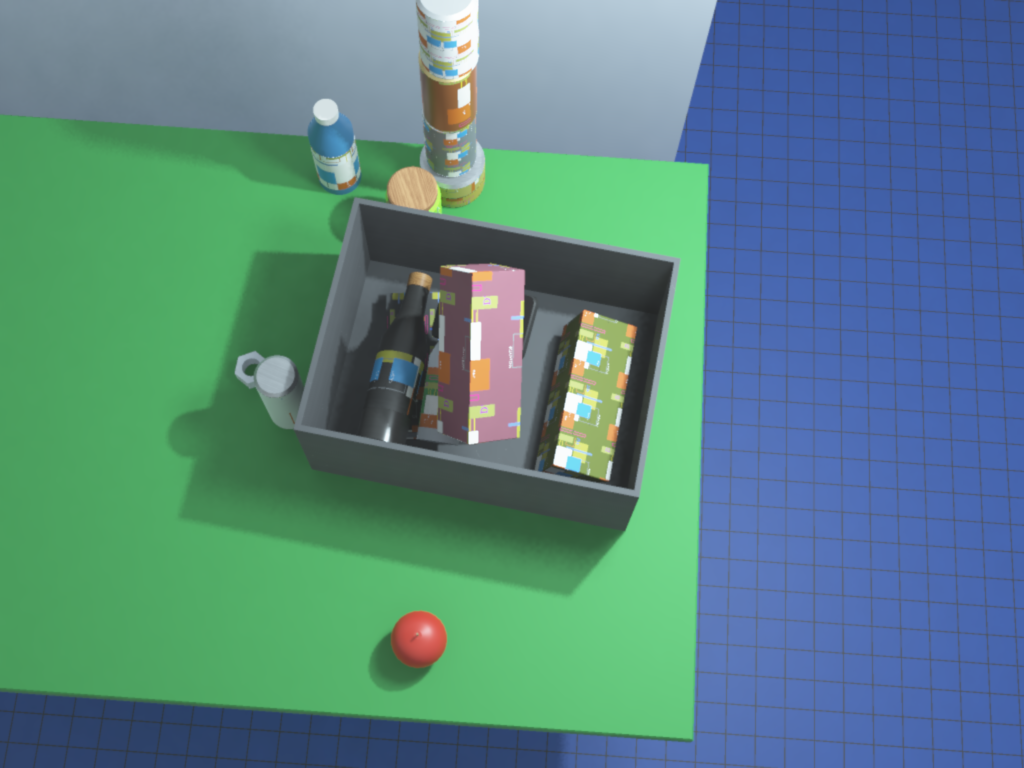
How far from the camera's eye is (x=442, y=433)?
5.235 feet

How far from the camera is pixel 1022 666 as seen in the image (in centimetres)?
230.0

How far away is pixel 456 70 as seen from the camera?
153.2cm

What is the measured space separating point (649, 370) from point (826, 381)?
0.821 meters

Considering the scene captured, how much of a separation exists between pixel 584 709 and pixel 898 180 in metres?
1.391

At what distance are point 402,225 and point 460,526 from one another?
379mm

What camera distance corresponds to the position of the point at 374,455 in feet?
5.256

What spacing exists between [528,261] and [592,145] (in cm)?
76.6

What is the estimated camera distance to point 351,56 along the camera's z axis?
221.0 centimetres

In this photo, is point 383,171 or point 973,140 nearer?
point 383,171

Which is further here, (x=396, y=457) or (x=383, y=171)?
(x=383, y=171)

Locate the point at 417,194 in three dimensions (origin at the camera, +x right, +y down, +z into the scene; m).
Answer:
(-0.119, -0.238, 1.727)

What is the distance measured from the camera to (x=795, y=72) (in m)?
2.668

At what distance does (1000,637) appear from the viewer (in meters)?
2.315

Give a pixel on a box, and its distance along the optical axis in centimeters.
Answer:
[586,398], 167.0 centimeters

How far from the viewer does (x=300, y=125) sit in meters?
2.434

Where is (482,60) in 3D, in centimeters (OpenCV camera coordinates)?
(-4.7, -51.7, 219.4)

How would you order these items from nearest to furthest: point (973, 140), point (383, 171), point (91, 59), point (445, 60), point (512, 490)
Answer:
point (445, 60) < point (512, 490) < point (383, 171) < point (91, 59) < point (973, 140)
